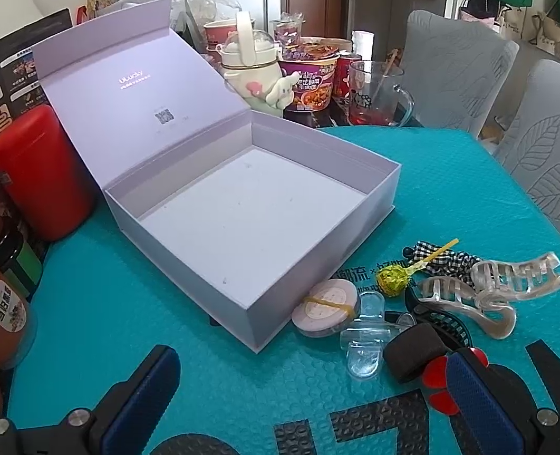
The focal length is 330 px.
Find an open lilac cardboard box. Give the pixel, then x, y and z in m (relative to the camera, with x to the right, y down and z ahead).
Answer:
(253,214), at (-0.028, -0.014, 0.344)

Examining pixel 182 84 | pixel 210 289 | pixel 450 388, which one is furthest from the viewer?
pixel 182 84

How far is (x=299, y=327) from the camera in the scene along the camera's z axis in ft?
0.76

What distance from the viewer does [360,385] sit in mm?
207

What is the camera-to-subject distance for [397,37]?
7.649 feet

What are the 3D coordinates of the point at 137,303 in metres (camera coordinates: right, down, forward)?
(-0.131, 0.067, 0.270)

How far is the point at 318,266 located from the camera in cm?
25.2

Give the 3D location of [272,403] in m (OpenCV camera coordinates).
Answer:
(-0.007, 0.121, 0.202)

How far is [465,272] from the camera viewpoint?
0.825 ft

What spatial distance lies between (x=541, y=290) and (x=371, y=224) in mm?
171

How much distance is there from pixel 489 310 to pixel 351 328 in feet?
0.38

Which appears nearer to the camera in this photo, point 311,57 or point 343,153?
point 343,153

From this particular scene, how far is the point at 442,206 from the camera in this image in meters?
0.34

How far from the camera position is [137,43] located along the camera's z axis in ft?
1.29

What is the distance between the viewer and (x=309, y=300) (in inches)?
9.79

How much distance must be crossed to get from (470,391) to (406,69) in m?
1.00

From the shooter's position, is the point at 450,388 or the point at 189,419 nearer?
the point at 450,388

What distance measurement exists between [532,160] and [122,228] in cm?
62.9
